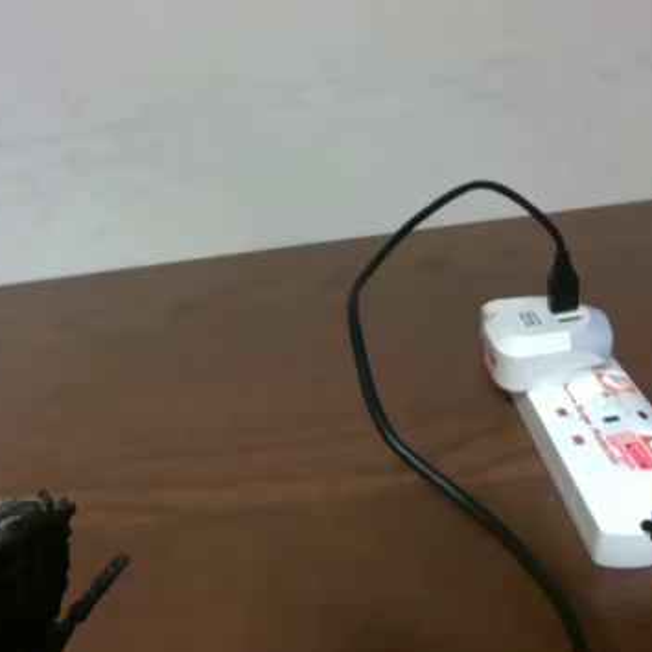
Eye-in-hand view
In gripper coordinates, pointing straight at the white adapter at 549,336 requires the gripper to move down.
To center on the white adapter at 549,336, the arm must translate right.
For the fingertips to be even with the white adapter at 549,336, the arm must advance 231 millimeters.
